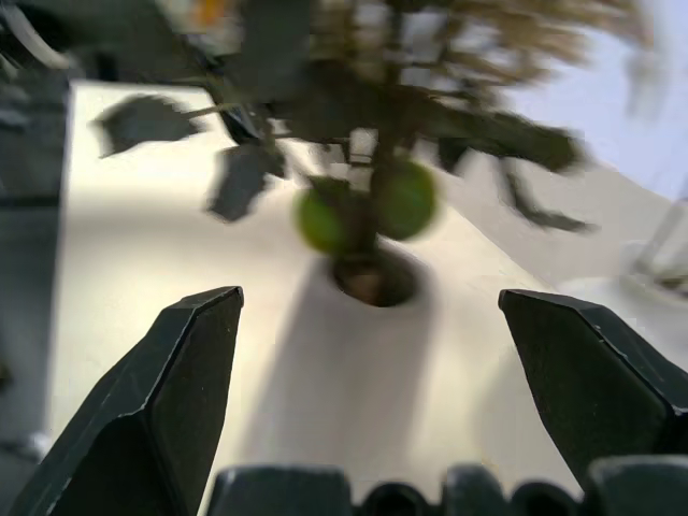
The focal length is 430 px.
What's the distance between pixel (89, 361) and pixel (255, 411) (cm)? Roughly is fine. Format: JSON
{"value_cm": 11}
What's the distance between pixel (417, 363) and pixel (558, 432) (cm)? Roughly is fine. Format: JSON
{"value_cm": 22}
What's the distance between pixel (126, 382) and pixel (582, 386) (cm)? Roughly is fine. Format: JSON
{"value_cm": 7}
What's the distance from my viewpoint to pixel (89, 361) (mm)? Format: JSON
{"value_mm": 262}
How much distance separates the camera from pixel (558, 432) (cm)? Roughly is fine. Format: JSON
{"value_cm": 8}
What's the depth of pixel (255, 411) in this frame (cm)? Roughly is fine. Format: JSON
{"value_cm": 25}
